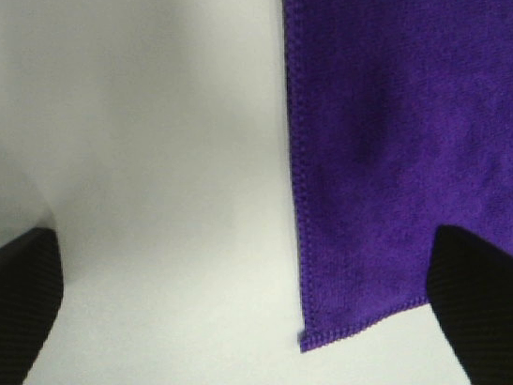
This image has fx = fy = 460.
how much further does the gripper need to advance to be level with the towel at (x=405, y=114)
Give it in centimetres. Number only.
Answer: 4.1
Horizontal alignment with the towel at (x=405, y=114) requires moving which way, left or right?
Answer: right
